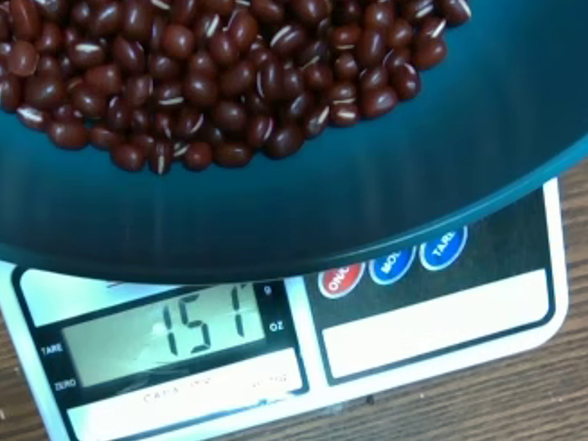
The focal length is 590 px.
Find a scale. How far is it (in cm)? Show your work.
Location: (166, 364)
Endpoints: (22, 366), (565, 290)
Size in pixels = sqrt((565 - 22)^2 + (366 - 290)^2) = 548 px
Physical size ≈ 15.3 cm
Depth = focal length * physical size / size in pixels = 590 * 15.3 / 548 = 16.5 cm
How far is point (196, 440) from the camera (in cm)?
16.7
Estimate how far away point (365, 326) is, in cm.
16.3
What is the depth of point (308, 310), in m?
0.161
